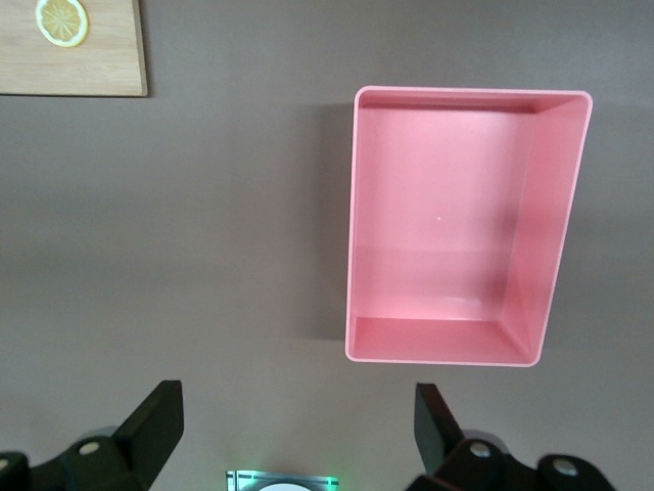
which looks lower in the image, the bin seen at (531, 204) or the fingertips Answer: In the image, the fingertips appear lower than the bin seen at (531, 204).
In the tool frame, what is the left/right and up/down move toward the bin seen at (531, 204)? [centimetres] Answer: Shift 27.1 centimetres right and 7.5 centimetres up.
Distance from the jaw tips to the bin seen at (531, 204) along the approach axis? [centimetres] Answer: 34.4 centimetres or so.
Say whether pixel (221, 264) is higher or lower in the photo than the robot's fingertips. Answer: In the photo, pixel (221, 264) appears higher than the robot's fingertips.
